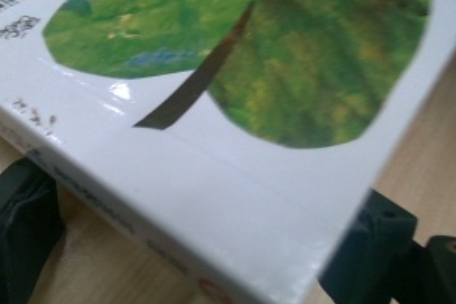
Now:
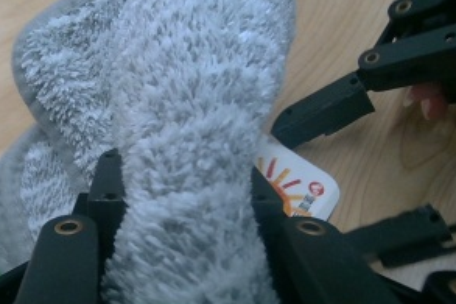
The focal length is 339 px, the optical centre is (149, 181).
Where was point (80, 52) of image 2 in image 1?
out of view
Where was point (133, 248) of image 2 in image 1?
out of view
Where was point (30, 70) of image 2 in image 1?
out of view
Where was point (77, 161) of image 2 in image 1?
out of view
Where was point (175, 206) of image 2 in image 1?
out of view
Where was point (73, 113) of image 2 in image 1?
out of view
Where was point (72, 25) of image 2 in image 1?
out of view
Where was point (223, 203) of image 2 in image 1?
out of view
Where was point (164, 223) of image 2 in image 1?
out of view
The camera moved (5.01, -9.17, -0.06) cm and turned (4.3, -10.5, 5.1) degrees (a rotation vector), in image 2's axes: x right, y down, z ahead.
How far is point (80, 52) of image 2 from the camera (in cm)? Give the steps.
In image 1: out of view, so can't triangulate
Depth ≈ 12.8 cm
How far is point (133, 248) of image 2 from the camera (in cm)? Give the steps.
In image 1: out of view, so can't triangulate
Depth ≈ 7.3 cm
